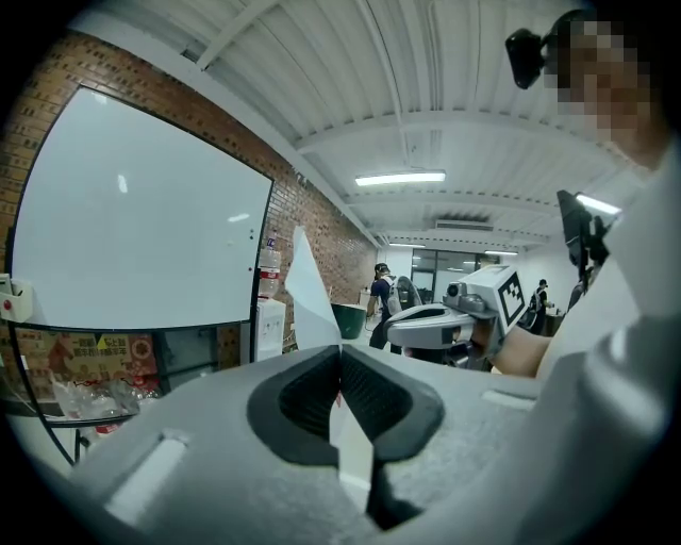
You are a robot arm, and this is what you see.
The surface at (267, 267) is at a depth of 1.21 m.
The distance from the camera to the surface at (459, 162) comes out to 1.57 m.
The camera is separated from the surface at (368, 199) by 2.90 m.
